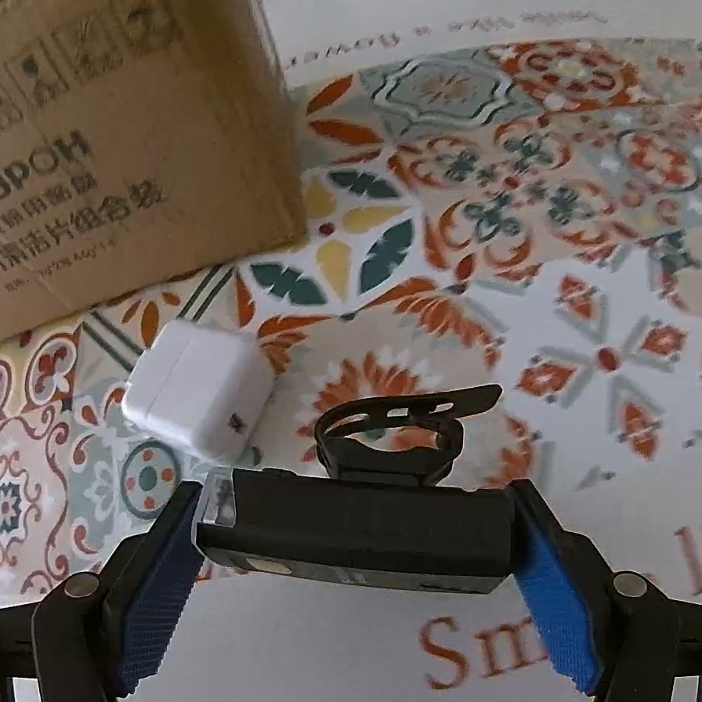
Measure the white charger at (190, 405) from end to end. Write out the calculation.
Actual size: about 4.4 cm
Endpoints: (171, 446), (226, 330)
Size in pixels = sqrt((226 - 171)^2 + (446 - 330)^2) = 128 px
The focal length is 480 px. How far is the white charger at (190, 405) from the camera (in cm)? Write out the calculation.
Distance = focal length * actual size / size in pixels = 480 * 4.4 / 128 = 16.5 cm
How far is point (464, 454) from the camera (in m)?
0.158
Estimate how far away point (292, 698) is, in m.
0.129
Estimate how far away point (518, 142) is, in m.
0.223
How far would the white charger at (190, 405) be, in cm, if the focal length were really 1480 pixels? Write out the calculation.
Distance = focal length * actual size / size in pixels = 1480 * 4.4 / 128 = 50.9 cm
